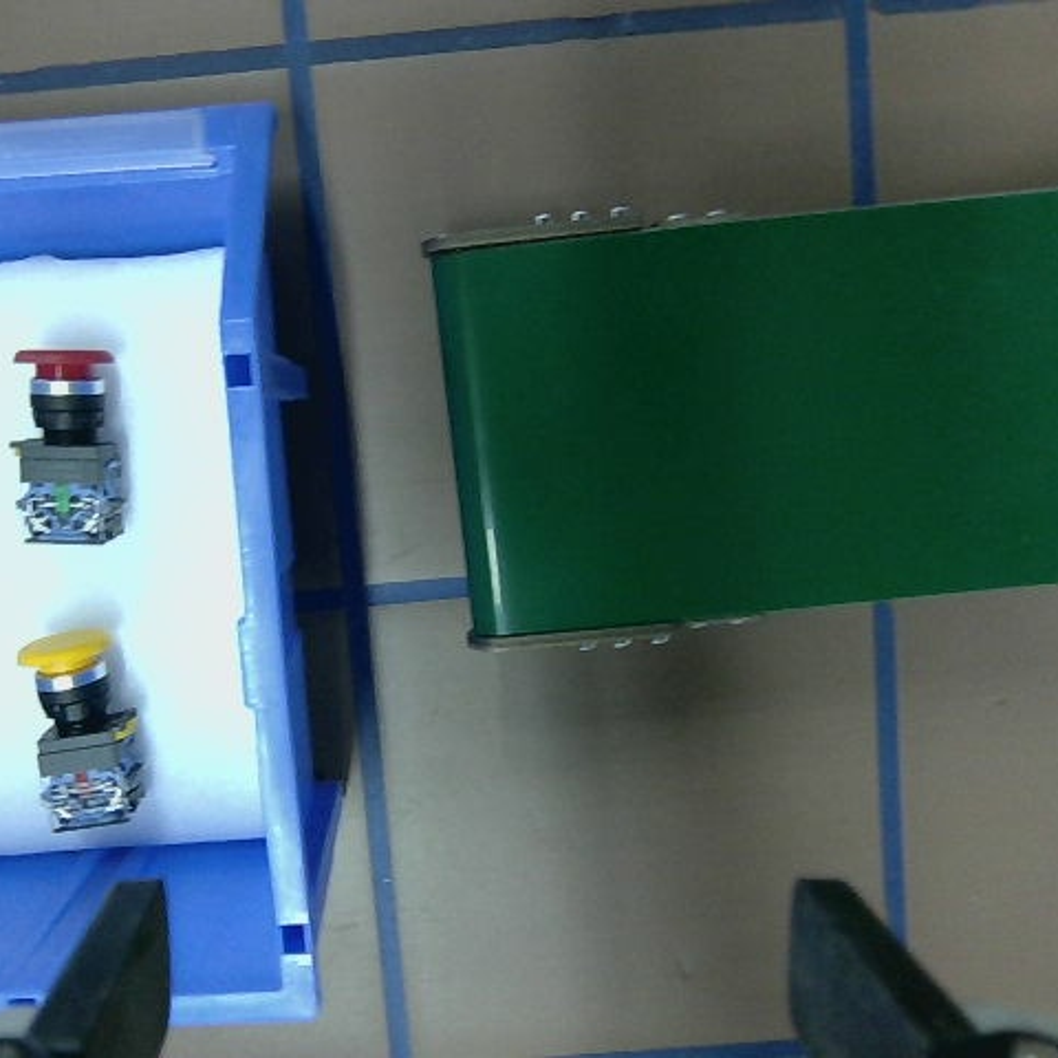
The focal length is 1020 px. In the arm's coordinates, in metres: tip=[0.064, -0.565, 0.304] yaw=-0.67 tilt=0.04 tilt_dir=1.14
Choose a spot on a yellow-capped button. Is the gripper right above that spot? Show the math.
Yellow-capped button: pixel (80, 735)
Where the gripper would land: (449, 611)
Offset right in the image ≈ -0.152 m
Offset up in the image ≈ -0.040 m
Image right, in the arm's axes = (cos(yaw), sin(yaw)) = (cos(-0.67), sin(-0.67)) = (0.784, -0.621)
Image up, in the arm's axes = (-sin(yaw), cos(yaw)) = (0.621, 0.784)
Move = offset right · image right + offset up · image up = -0.152 · (0.784, -0.621) + (-0.040) · (0.621, 0.784) = (-0.144, 0.063) m
New position = tip + move = (0.064, -0.565) + (-0.144, 0.063) = (-0.080, -0.502) m
Distance to move = √((-0.144)² + 0.063²) = 0.157 m
Lined up (within 0.02 m)? 0.157 ≥ 0.02, so no
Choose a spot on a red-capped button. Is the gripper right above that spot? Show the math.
Red-capped button: pixel (62, 435)
Where the gripper would land: (449, 611)
Offset right in the image ≈ -0.153 m
Offset up in the image ≈ 0.082 m
Image right, in the arm's axes = (cos(yaw), sin(yaw)) = (cos(-0.67), sin(-0.67)) = (0.784, -0.621)
Image up, in the arm's axes = (-sin(yaw), cos(yaw)) = (0.621, 0.784)
Move = offset right · image right + offset up · image up = -0.153 · (0.784, -0.621) + 0.082 · (0.621, 0.784) = (-0.069, 0.159) m
New position = tip + move = (0.064, -0.565) + (-0.069, 0.159) = (-0.005, -0.406) m
Distance to move = √((-0.069)² + 0.159²) = 0.173 m
Lined up (within 0.02 m)? 0.173 ≥ 0.02, so no
